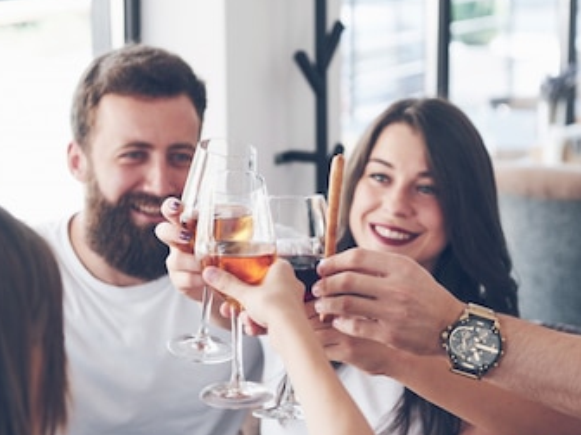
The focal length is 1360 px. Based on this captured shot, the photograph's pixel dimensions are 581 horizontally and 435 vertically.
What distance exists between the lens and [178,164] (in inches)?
95.9

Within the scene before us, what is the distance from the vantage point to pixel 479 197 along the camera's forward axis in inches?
95.5

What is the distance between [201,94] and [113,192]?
0.25m

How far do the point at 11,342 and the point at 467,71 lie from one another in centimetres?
473

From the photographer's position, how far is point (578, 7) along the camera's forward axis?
6.03 meters

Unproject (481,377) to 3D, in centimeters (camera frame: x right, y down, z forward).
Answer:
(24, 20, 171)

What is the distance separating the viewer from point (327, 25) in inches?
142

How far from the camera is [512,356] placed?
66.9 inches

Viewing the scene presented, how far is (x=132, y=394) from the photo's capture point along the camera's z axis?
2298 mm

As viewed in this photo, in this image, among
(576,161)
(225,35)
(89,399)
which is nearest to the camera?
(89,399)

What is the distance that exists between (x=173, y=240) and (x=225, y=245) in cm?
27

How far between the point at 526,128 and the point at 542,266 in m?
2.03

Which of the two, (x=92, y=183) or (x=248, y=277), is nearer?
(x=248, y=277)

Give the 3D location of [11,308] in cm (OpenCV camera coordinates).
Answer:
(-24, 8, 120)

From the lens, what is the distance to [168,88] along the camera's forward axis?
8.03 feet

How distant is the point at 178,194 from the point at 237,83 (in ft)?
3.10

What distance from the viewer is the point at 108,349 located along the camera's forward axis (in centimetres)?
232

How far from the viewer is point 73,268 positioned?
2401 mm

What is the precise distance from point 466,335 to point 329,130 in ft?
6.58

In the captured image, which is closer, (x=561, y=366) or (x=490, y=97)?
(x=561, y=366)

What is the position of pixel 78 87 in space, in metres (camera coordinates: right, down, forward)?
(-0.39, -0.24, 2.52)

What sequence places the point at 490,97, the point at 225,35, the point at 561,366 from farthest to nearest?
the point at 490,97 > the point at 225,35 > the point at 561,366

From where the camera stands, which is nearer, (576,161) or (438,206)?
(438,206)
